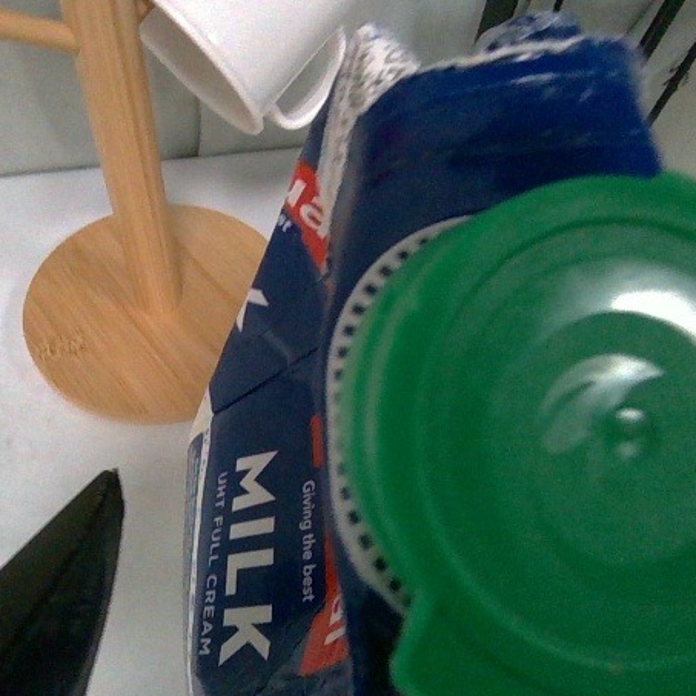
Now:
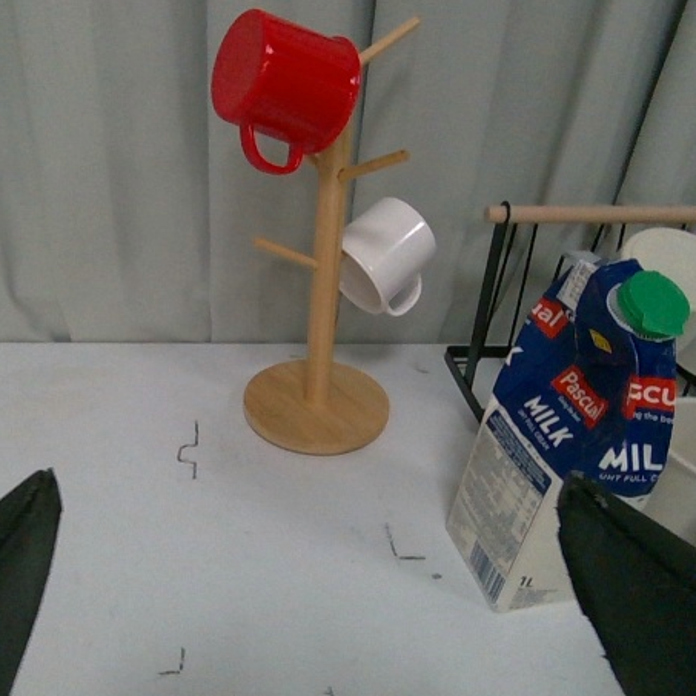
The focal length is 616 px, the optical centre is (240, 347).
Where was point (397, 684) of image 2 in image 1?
out of view
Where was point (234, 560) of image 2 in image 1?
out of view
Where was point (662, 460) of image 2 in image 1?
out of view
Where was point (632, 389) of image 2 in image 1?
out of view
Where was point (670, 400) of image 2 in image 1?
out of view
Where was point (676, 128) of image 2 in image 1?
out of view
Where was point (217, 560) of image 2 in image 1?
out of view
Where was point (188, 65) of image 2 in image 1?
out of view
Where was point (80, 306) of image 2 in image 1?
out of view
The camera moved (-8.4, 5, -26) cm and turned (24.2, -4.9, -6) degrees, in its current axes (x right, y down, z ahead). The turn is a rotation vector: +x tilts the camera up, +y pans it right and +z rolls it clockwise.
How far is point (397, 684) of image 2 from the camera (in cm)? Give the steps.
Same point in image 1: out of view, so can't triangulate
Estimated depth ≈ 33.2 cm
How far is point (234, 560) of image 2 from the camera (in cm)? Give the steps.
Same point in image 1: out of view, so can't triangulate
Estimated depth ≈ 40.2 cm
